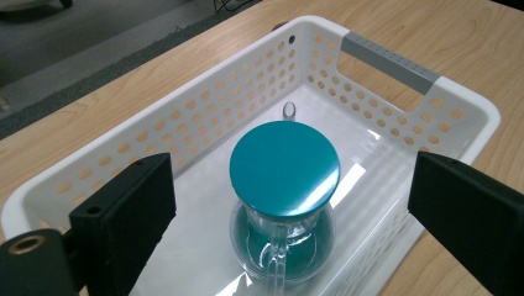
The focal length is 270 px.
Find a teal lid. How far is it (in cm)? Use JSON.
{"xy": [284, 167], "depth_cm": 10.3}
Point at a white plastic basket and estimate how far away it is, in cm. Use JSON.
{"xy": [193, 125], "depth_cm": 21.6}
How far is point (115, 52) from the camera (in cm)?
130.0
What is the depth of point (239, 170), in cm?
10.3
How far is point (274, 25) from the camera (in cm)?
36.3
